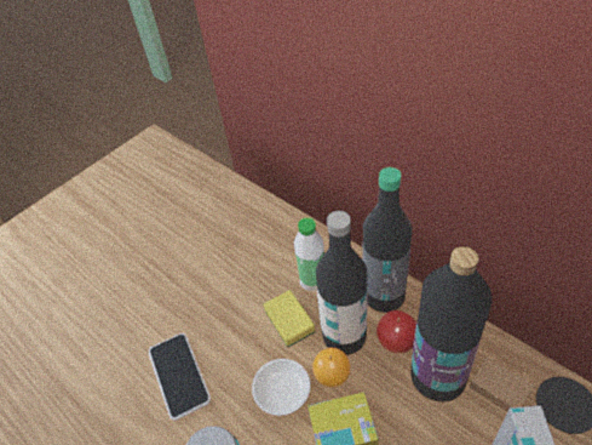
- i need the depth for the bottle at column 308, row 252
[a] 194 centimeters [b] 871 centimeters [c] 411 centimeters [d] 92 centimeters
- d
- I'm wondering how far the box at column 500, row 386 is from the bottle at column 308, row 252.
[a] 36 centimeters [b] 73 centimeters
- a
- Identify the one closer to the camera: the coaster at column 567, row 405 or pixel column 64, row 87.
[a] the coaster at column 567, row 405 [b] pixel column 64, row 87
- a
